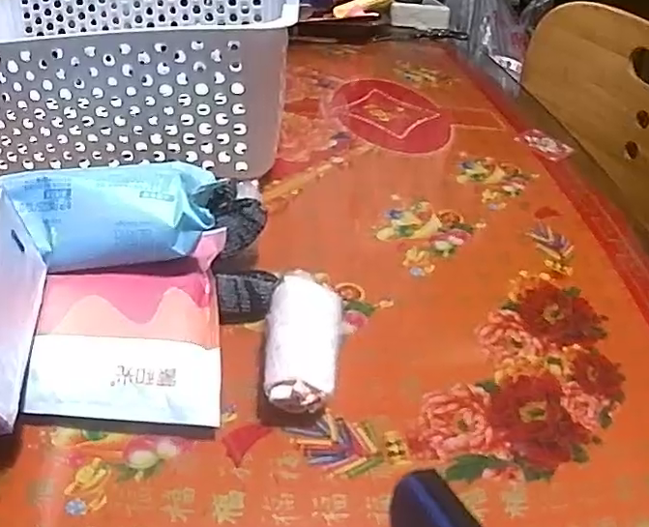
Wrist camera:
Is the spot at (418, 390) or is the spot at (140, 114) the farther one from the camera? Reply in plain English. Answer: The spot at (140, 114) is further.
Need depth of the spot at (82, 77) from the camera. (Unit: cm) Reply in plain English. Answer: It's about 34.3 centimeters away.
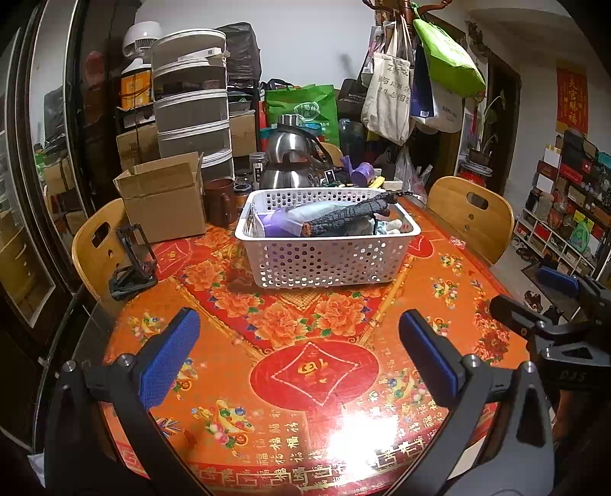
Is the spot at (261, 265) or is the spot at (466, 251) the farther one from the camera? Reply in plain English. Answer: The spot at (466, 251) is further.
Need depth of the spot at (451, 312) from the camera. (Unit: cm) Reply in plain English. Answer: It's about 35.1 centimeters away.
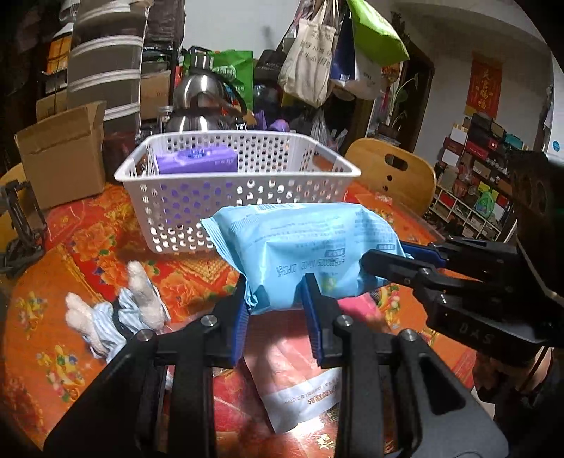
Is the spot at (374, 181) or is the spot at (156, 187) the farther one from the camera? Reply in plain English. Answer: The spot at (374, 181) is further.
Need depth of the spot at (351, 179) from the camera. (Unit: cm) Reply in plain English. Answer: It's about 25.9 centimeters away.
